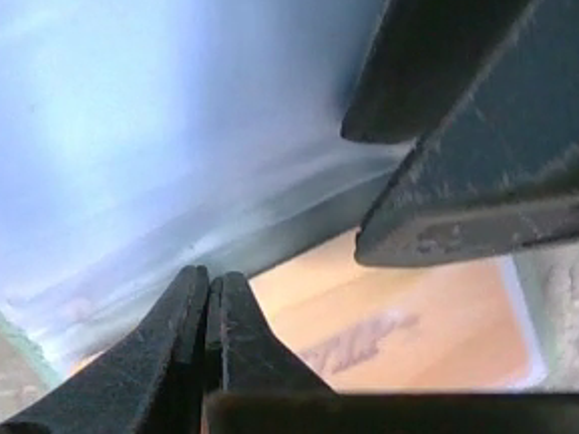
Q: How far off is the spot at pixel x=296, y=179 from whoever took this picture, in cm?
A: 15.1 centimeters.
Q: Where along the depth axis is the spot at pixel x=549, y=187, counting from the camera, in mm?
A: 73 millimeters.
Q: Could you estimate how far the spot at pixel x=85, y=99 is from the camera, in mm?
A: 133 millimeters.
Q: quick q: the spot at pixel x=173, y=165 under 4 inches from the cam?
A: No.
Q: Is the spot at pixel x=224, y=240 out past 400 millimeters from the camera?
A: No.
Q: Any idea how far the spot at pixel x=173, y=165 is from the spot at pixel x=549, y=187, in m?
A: 0.083 meters.
